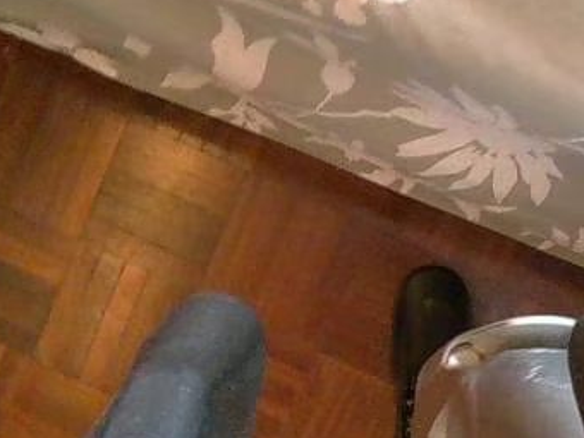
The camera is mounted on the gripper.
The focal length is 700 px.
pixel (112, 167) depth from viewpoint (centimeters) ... 70.2
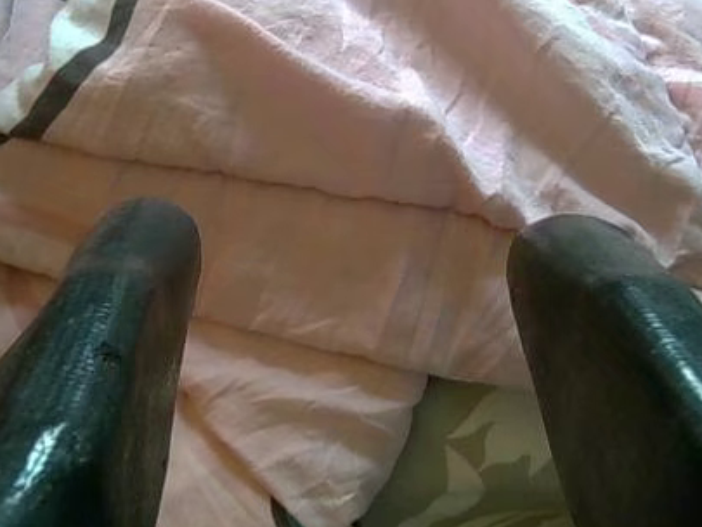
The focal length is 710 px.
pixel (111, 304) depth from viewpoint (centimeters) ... 6.9
